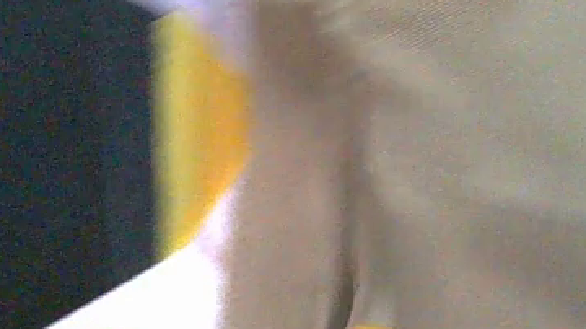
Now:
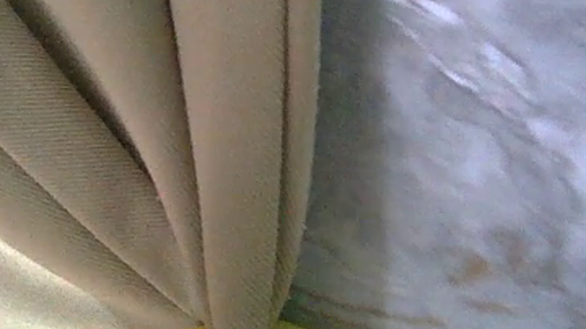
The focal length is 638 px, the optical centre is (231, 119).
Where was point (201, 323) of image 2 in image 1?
moved
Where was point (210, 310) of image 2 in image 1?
moved
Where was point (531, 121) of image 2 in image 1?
out of view
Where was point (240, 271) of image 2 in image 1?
moved
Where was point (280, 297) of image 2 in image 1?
moved
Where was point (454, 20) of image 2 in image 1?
out of view
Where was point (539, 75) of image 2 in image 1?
out of view
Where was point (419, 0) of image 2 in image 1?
out of view
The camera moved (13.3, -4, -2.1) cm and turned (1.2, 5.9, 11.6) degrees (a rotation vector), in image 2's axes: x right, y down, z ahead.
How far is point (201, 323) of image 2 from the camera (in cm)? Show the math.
Same point in image 1: it moved, so can't triangulate
Depth ≈ 9.2 cm
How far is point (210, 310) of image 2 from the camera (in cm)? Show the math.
Same point in image 1: it moved, so can't triangulate
Depth ≈ 8.1 cm
